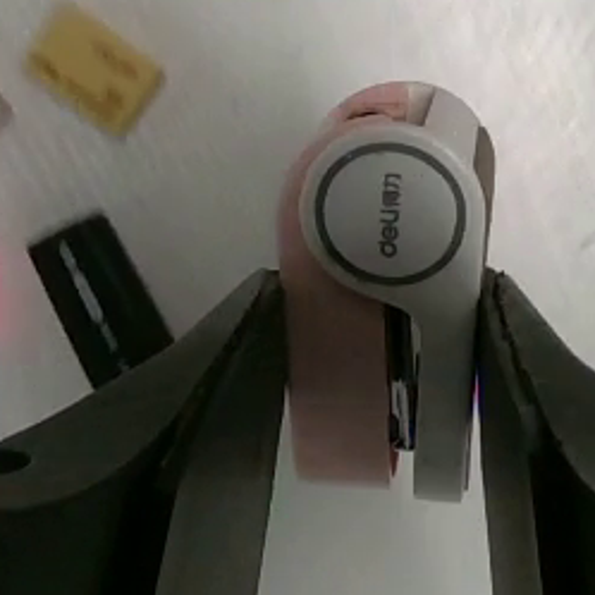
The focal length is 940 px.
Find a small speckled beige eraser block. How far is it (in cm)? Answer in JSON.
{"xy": [80, 60], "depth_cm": 25.6}
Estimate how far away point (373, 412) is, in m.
0.14
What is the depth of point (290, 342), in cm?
13.6
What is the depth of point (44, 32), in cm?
25.5
